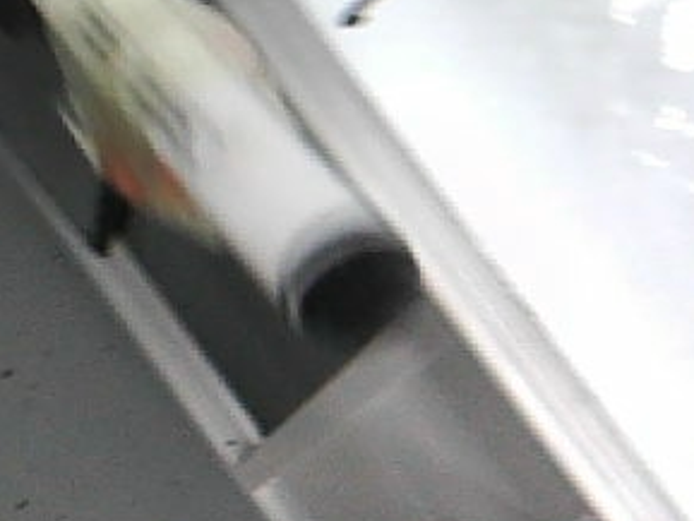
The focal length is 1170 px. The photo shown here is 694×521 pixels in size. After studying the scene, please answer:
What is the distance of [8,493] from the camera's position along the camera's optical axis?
1.069 m

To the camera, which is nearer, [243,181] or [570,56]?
[243,181]

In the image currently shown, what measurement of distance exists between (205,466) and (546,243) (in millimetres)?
852

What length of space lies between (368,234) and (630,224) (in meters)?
0.184

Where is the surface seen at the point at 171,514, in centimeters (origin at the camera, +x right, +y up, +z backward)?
(-16.4, -23.8, -110.2)

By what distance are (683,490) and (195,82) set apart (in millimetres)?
214

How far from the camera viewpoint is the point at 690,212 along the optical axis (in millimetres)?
302

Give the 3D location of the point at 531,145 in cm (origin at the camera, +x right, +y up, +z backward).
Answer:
(5.0, 3.1, -31.5)

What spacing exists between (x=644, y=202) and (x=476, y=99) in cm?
5.3

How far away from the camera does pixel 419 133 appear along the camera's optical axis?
0.327 meters

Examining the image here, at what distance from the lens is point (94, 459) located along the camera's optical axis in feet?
3.608

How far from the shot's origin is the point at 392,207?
33.2 cm

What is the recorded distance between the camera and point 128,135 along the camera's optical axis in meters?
0.171

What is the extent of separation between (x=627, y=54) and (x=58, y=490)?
890 millimetres

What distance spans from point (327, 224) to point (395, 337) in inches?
12.55

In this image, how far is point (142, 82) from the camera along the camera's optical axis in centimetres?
16.2

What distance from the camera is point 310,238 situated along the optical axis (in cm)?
13.8

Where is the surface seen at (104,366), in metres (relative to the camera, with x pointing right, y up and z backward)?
(-0.231, -0.101, -1.131)

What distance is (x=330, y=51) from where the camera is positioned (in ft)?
1.093
